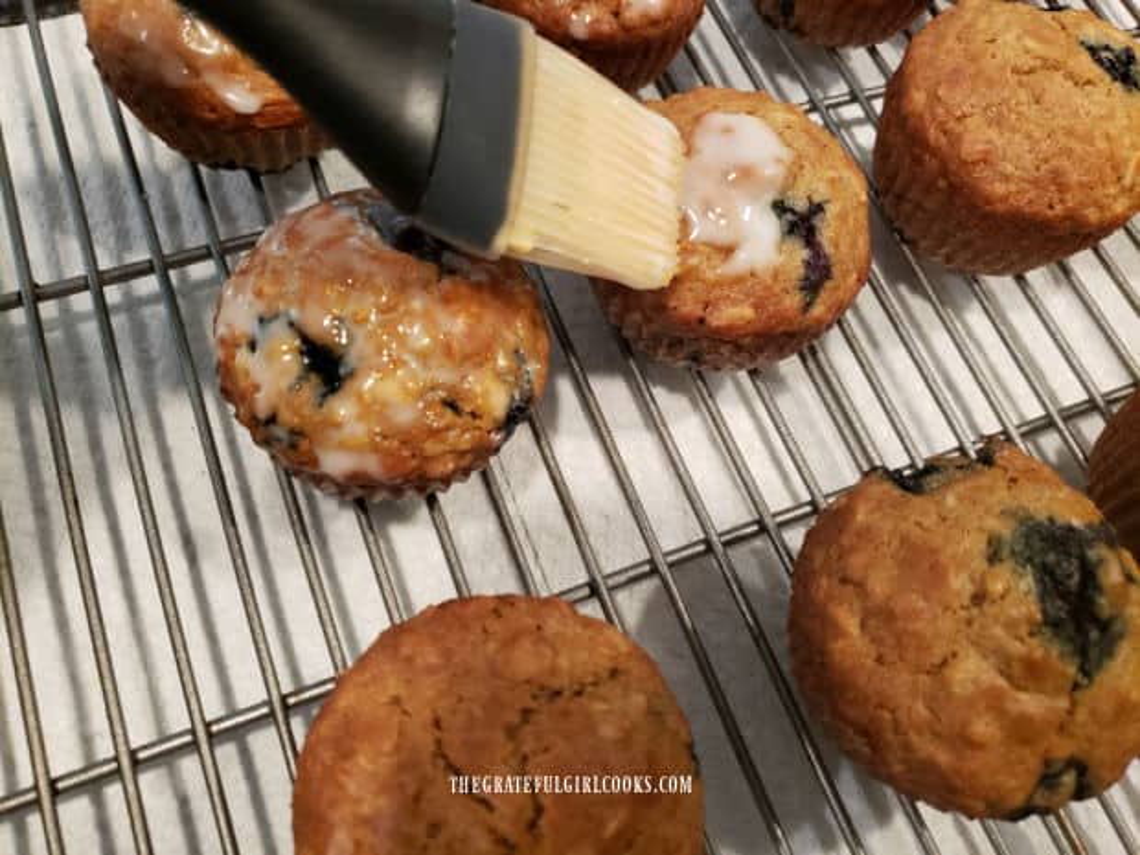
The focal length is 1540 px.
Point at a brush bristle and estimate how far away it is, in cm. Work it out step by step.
Pixel: (596, 179)
Edge pixels: (552, 45), (629, 285)
Apparent size = √((629 − 552)² + (285 − 45)²) = 252 px
Actual size ≈ 4.2 cm
Distance = focal length × actual size ÷ apparent size = 1540 × 4.2 ÷ 252 = 25.7 cm
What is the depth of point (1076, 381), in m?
0.345
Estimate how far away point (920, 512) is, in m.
0.275
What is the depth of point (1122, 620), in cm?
26.4
